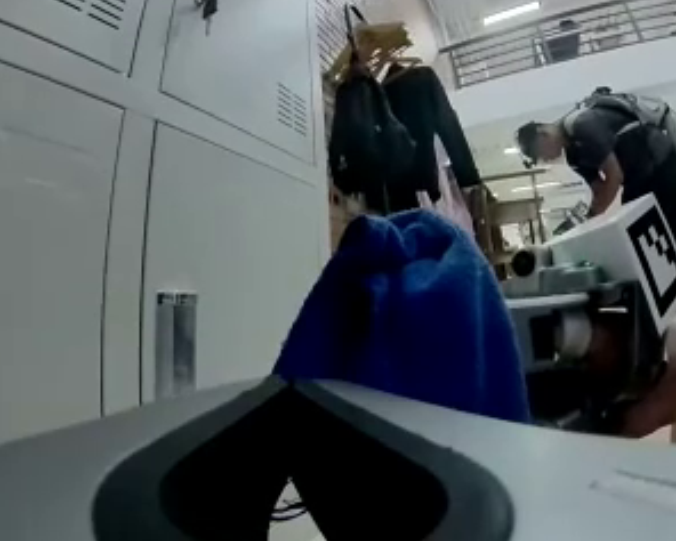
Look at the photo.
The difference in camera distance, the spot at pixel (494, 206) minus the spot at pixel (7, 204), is six feet.
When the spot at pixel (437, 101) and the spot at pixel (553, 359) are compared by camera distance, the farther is the spot at pixel (437, 101).
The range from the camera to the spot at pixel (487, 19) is thirteen feet.
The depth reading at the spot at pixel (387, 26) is four feet.
